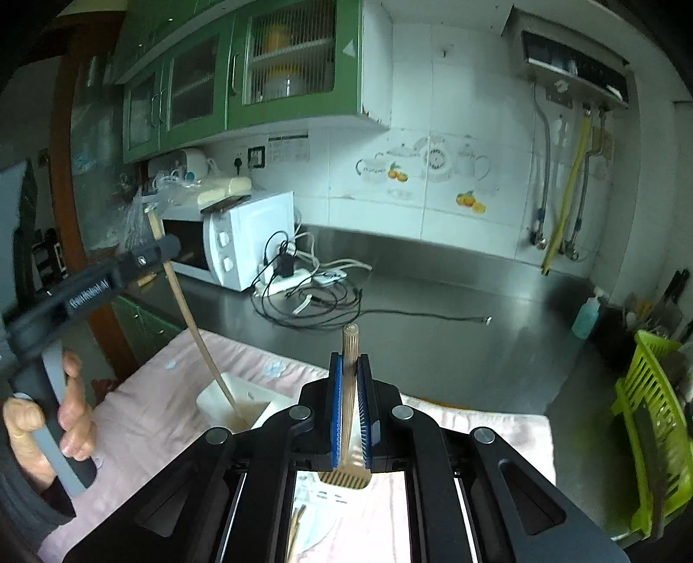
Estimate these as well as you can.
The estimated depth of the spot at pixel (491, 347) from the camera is 55.7 centimeters.
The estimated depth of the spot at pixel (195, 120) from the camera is 57.3 centimeters.
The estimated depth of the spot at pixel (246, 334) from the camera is 58.9 centimeters.
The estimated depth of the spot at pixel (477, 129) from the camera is 61.0 centimeters.
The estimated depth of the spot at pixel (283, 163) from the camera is 88.1 centimeters.
